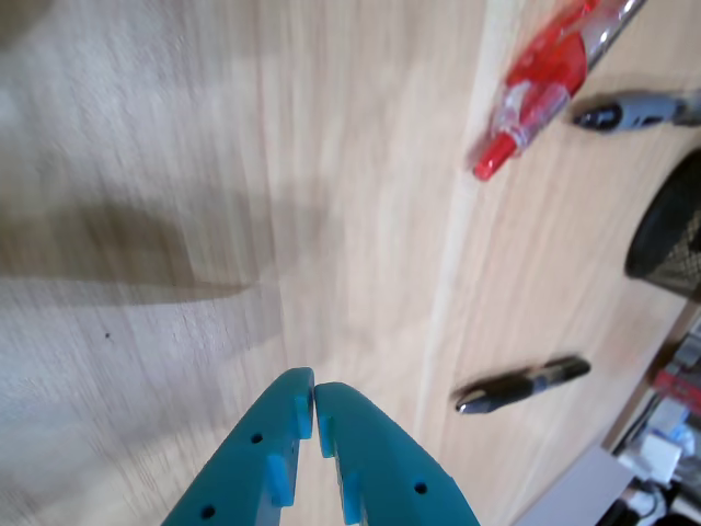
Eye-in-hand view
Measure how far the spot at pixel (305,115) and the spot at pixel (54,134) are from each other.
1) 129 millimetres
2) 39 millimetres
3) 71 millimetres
3
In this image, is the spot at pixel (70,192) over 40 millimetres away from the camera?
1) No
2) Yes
2
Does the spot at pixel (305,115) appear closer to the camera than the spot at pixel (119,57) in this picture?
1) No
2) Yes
1
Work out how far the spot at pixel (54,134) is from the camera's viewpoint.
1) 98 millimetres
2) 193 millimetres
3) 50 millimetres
1
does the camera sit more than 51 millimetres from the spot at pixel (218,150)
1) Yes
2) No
1
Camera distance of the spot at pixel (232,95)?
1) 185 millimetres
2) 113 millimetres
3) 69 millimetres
2
